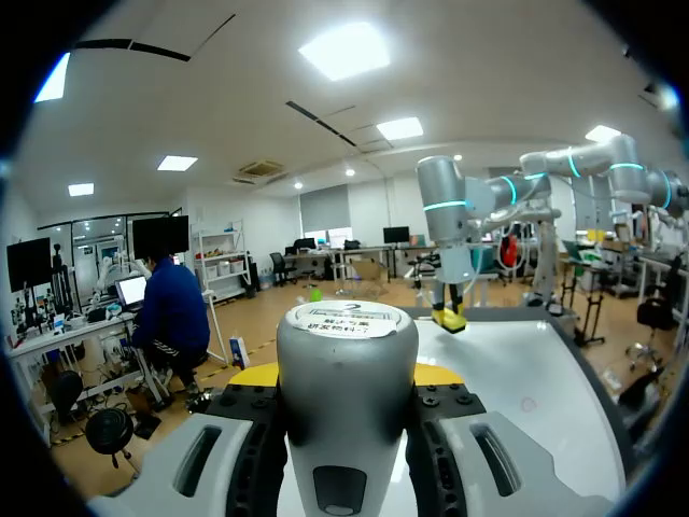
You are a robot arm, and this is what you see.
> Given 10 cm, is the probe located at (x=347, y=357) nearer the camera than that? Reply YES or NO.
YES.
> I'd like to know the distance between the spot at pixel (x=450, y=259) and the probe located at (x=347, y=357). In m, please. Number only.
0.460
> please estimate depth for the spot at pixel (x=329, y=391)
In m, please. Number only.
0.064
